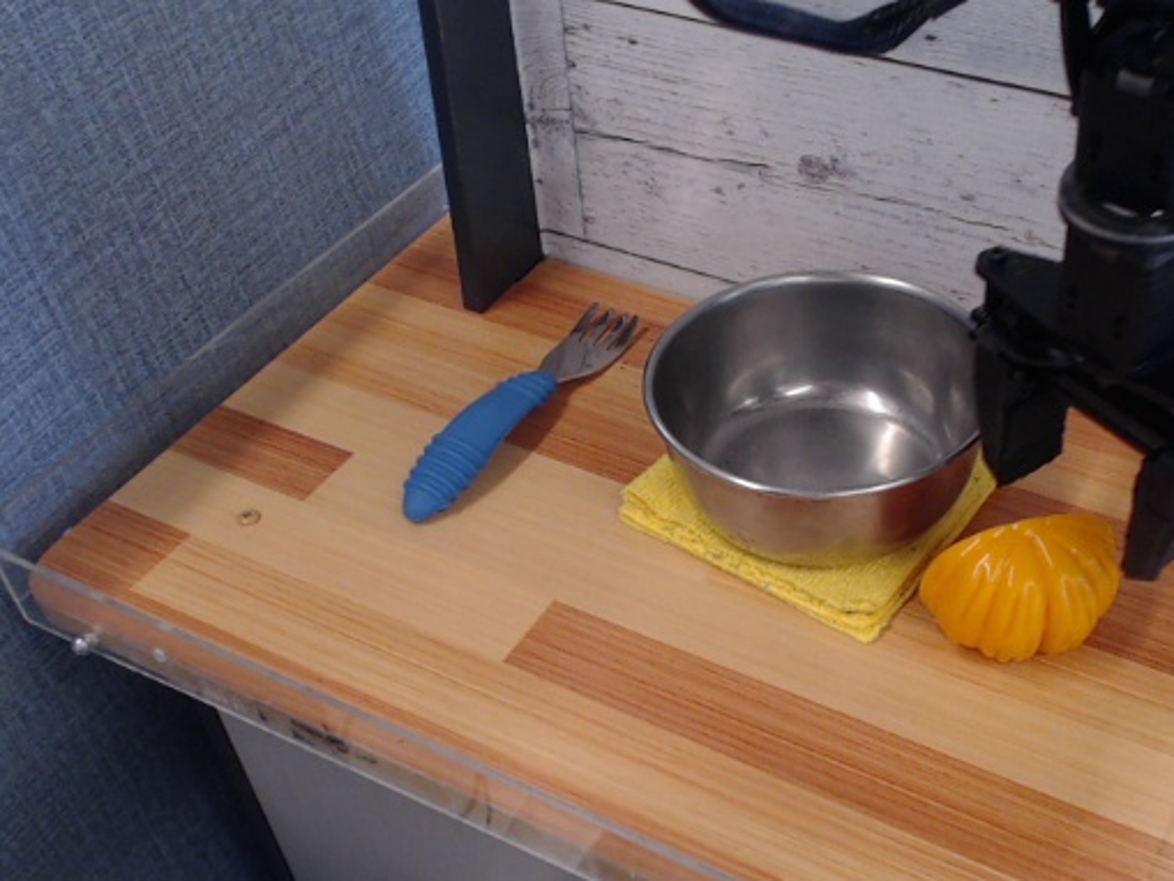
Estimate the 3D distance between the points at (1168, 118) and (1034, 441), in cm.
13.4
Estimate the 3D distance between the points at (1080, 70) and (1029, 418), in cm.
11.7
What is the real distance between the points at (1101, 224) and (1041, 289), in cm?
5.8
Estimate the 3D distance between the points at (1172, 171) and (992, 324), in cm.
9.0
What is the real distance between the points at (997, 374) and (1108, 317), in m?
0.051
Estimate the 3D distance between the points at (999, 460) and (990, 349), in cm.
4.0
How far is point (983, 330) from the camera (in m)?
0.400
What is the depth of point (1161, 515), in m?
0.371
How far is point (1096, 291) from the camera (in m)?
0.353
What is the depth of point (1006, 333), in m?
0.398
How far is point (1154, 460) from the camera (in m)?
0.364
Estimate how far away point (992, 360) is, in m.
0.399
